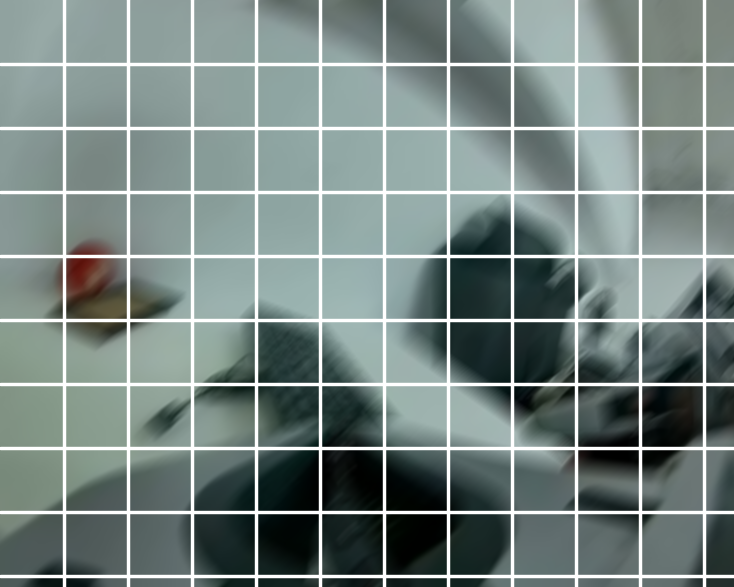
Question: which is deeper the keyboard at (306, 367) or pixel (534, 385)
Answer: pixel (534, 385)

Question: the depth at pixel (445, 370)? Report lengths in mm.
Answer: 453 mm

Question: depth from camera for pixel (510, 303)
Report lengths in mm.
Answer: 813 mm

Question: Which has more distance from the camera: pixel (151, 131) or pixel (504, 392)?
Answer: pixel (504, 392)

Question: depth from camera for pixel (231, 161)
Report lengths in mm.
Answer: 392 mm

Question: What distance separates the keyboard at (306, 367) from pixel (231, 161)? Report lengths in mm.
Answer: 389 mm

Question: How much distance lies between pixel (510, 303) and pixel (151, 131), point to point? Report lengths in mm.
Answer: 1042 mm

